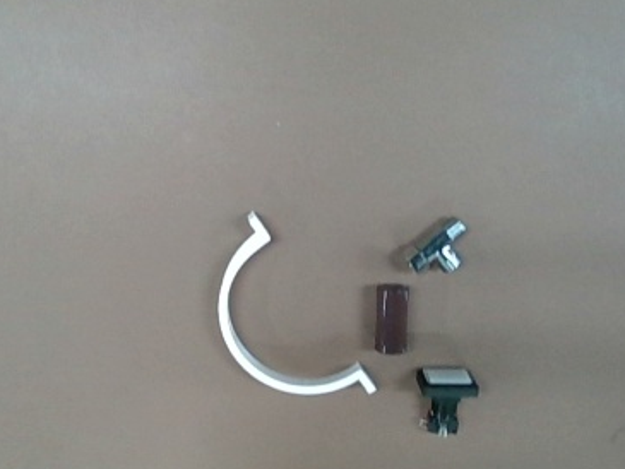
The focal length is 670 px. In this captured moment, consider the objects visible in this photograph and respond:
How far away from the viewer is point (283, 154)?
0.605m

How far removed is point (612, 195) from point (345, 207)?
0.789ft

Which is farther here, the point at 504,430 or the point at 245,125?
the point at 504,430

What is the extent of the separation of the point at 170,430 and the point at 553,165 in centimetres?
43.7

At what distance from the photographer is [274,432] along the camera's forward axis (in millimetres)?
642

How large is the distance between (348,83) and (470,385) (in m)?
0.294

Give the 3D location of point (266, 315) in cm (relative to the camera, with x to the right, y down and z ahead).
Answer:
(-4.5, 7.7, 62.5)

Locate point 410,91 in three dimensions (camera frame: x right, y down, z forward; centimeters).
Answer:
(8.4, -12.5, 60.4)

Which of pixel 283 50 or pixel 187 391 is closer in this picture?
pixel 283 50

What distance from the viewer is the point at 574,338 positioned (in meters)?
0.647

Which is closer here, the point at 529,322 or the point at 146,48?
the point at 146,48

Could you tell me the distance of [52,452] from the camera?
0.631 m

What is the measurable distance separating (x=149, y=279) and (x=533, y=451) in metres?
0.408

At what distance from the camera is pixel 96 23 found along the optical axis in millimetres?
577

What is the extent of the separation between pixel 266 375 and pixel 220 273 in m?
0.105

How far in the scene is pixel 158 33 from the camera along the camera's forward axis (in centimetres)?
58.2

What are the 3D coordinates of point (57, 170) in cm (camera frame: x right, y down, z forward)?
(-23.5, -5.9, 59.3)

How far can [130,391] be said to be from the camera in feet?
2.057

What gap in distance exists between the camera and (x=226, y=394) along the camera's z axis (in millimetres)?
633

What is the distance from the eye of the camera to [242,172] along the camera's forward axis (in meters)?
0.604

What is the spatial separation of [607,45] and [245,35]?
31.3 centimetres
